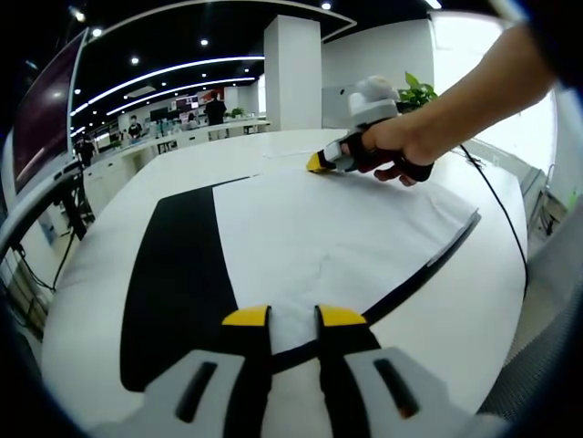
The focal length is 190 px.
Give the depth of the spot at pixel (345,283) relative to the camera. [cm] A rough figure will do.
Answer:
approximately 13 cm
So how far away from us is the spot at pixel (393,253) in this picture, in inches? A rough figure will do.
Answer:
approximately 6 in
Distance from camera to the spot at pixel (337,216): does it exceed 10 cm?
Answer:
yes
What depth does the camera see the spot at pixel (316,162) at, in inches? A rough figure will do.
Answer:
approximately 12 in
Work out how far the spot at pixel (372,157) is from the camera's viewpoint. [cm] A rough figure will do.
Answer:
approximately 25 cm
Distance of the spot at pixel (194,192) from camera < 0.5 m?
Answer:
yes
